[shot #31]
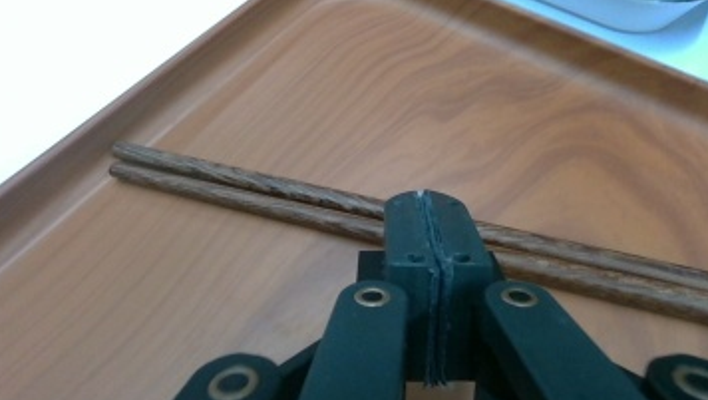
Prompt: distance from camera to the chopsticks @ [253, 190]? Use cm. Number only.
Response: 12.4

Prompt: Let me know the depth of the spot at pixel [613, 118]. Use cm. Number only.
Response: 13.8

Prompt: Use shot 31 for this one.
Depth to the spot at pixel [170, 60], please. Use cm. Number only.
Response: 13.7

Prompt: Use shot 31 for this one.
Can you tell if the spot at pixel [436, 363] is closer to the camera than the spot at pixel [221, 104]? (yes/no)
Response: yes

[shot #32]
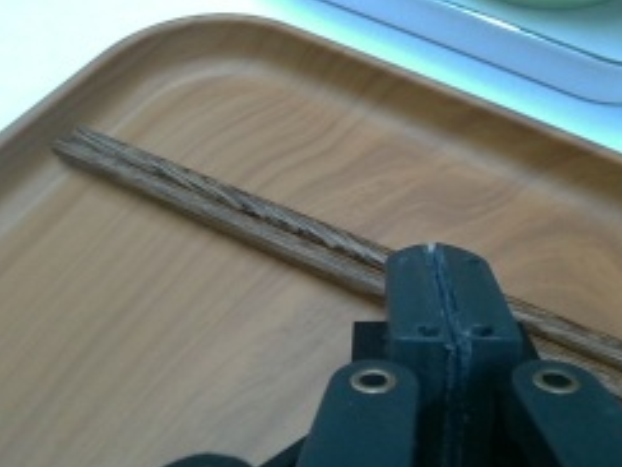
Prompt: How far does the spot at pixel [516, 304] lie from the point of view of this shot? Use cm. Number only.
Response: 11.3

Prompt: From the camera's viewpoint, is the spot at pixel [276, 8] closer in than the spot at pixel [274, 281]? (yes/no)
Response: no

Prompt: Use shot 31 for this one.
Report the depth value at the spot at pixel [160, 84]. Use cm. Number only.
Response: 13.5

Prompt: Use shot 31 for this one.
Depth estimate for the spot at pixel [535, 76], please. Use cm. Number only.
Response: 14.7

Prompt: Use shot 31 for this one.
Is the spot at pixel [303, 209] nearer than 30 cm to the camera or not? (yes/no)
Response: yes

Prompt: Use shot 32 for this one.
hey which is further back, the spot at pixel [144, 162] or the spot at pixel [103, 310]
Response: spot at pixel [144, 162]

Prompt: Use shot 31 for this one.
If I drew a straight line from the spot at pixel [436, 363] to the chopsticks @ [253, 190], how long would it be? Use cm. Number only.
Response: 7.3

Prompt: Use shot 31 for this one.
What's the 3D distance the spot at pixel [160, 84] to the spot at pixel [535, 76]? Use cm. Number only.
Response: 12.4

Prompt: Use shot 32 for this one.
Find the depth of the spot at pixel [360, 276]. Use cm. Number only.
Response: 11.8

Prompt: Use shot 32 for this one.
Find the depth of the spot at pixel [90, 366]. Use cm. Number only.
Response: 11.1

